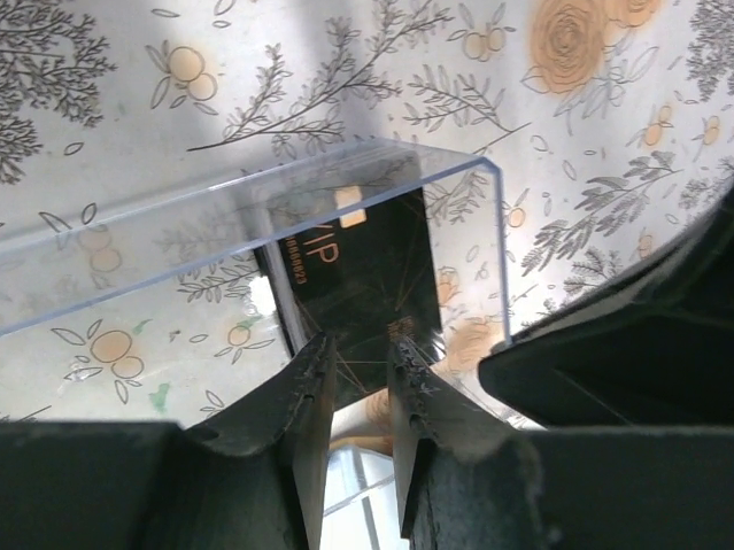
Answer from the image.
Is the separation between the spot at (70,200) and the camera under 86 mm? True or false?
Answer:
false
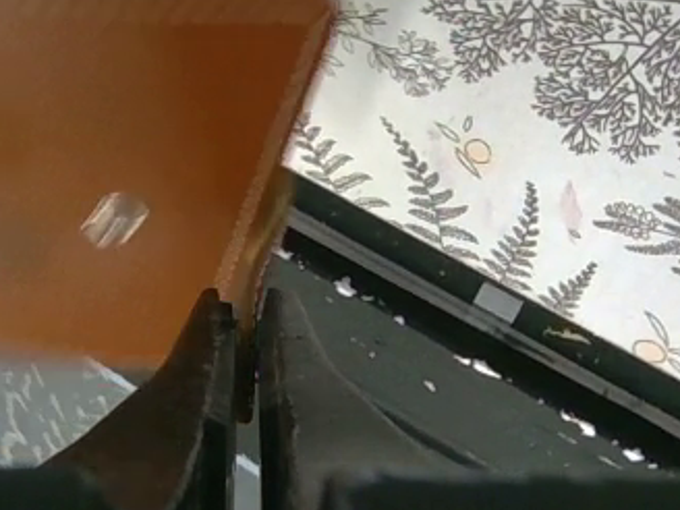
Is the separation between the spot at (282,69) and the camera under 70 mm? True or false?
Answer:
false
